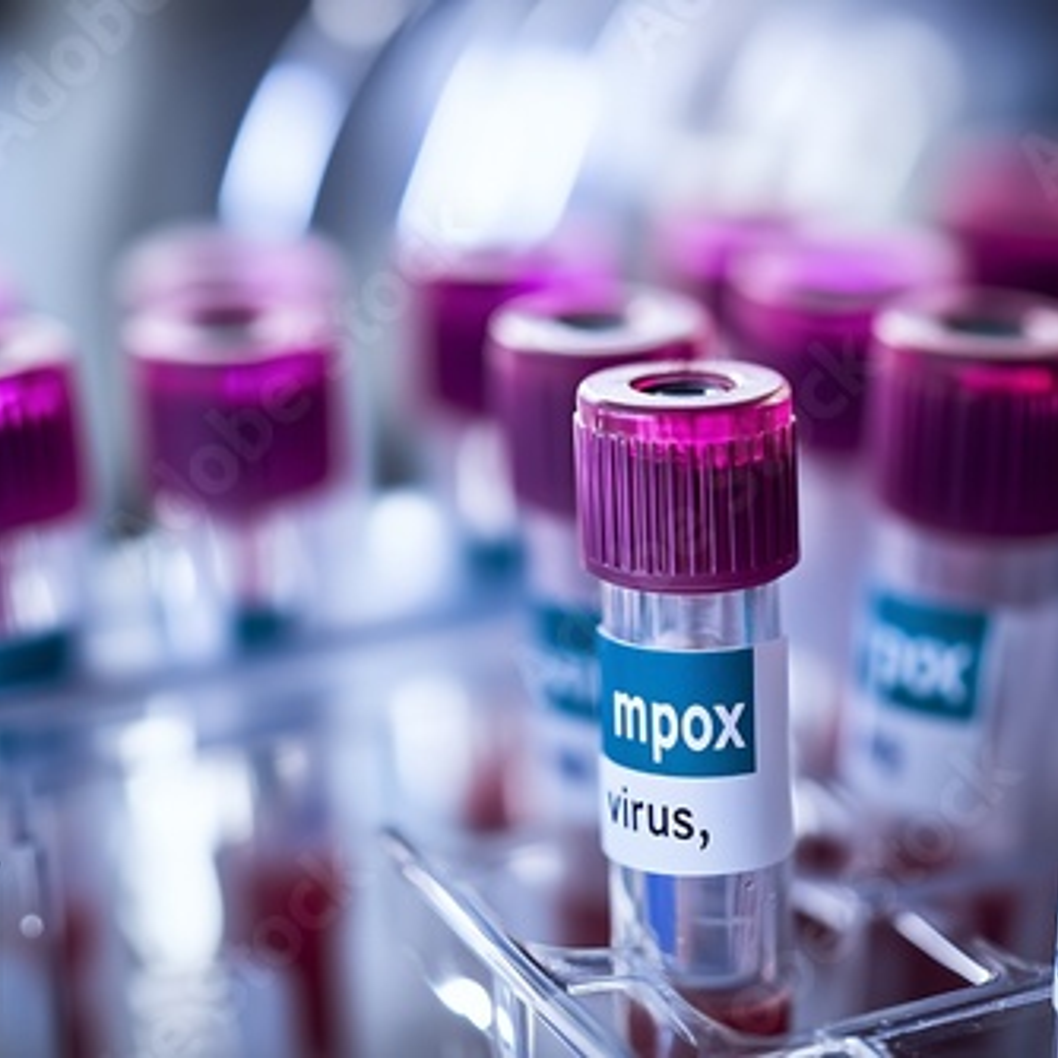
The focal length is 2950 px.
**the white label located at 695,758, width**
0.5 inches

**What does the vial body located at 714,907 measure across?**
0.5 inches

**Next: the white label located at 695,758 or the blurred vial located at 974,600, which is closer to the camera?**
The white label

